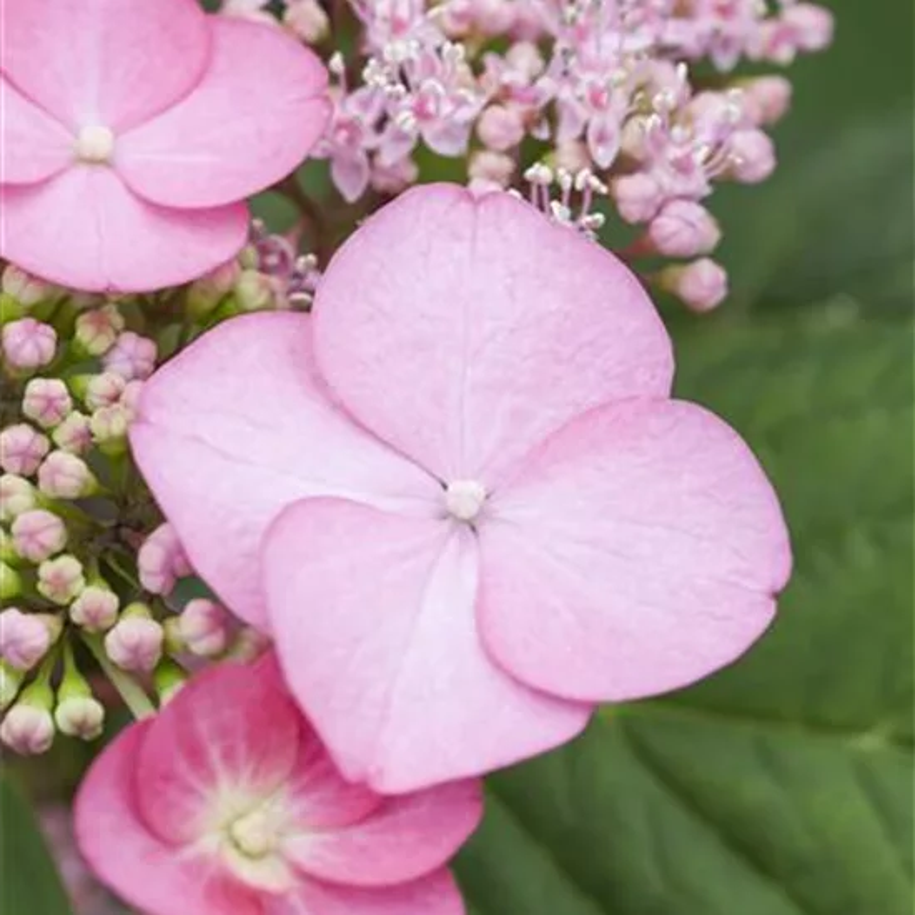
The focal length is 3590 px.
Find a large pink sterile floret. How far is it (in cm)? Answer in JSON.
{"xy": [461, 489], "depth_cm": 21.2}
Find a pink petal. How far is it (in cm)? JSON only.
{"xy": [481, 328], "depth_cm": 21.5}
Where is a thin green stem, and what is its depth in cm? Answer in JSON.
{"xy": [122, 681], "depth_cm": 21.6}
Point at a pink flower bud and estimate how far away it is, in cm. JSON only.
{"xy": [682, 230], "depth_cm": 23.3}
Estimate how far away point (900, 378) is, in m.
0.268
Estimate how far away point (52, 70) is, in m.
0.223
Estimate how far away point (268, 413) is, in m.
0.212
